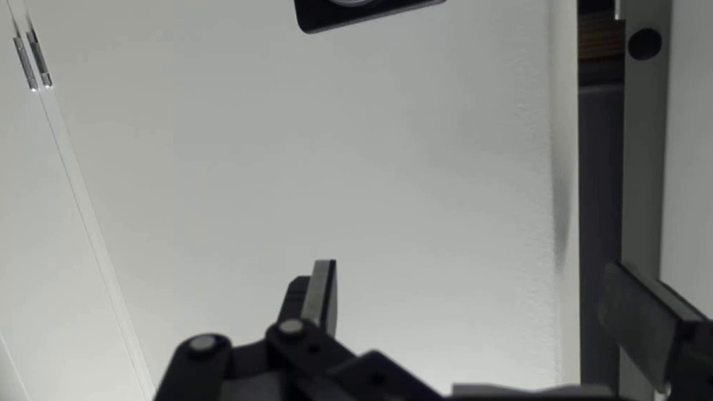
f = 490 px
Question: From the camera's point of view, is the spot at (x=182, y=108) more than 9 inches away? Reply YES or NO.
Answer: YES

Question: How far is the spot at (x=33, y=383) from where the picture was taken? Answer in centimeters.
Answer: approximately 108.8 centimeters

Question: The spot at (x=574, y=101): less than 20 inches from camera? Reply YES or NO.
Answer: YES

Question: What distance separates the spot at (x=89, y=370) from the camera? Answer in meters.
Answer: approximately 0.842 meters

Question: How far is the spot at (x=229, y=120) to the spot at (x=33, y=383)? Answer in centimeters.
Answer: approximately 101.7 centimeters

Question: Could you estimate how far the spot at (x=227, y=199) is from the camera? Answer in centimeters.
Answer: approximately 46.7 centimeters

